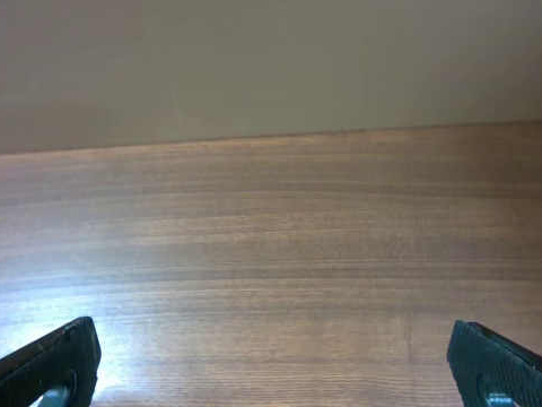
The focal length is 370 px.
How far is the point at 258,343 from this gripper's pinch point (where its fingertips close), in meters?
0.362

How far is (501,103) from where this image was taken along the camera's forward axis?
52.8 cm

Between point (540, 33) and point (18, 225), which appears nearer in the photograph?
point (540, 33)

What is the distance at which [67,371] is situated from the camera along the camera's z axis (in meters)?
0.082

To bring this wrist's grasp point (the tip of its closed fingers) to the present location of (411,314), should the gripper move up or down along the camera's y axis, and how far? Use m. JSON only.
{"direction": "down", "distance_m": 0.098}

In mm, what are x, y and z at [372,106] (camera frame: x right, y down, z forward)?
(149, -142, 532)

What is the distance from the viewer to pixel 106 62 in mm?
459

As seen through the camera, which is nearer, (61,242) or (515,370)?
(515,370)

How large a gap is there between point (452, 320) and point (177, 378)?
0.326 meters

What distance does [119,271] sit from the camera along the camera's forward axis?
49.3 cm

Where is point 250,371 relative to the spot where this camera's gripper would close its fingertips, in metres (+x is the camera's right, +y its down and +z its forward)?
(-0.026, 0.156, 0.322)

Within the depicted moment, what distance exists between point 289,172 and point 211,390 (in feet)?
1.000

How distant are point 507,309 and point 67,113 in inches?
25.17

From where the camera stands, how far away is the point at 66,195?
1.849 feet

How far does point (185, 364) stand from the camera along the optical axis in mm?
427

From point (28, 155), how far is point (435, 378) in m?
0.673

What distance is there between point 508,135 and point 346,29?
0.321m

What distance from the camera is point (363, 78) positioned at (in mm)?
485

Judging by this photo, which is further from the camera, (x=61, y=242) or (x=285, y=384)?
(x=61, y=242)

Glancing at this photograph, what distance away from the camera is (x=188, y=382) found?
41.7cm

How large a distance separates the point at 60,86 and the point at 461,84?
0.543m

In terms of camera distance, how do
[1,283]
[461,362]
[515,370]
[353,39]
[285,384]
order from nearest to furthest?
[515,370] < [461,362] < [285,384] < [353,39] < [1,283]

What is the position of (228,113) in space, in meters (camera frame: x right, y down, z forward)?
(-0.061, -0.132, 0.541)

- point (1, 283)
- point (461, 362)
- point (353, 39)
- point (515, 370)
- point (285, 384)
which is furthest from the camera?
point (1, 283)

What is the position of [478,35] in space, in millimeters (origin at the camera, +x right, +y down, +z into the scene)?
(250, -202, 428)

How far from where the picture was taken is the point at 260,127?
22.28 inches

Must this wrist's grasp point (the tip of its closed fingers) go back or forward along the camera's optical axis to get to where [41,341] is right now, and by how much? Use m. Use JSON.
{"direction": "back", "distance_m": 0.018}
